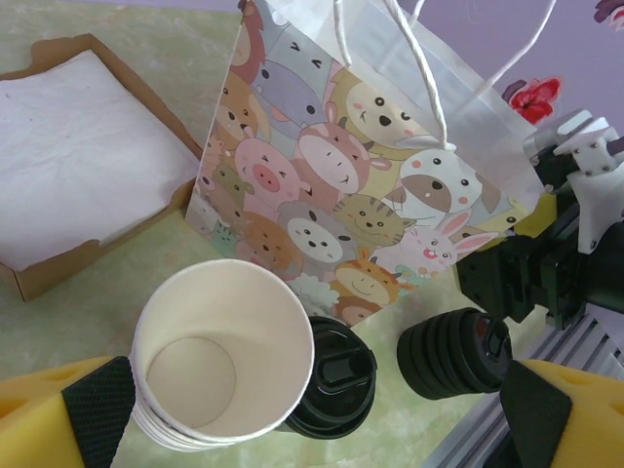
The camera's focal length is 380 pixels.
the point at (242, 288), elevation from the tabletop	17.3 centimetres
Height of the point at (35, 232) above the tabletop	2.9 centimetres
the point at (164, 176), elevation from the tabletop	2.7 centimetres
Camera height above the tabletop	37.9 centimetres
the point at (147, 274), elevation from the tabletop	0.0 centimetres
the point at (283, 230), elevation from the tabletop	11.9 centimetres
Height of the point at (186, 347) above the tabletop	9.2 centimetres
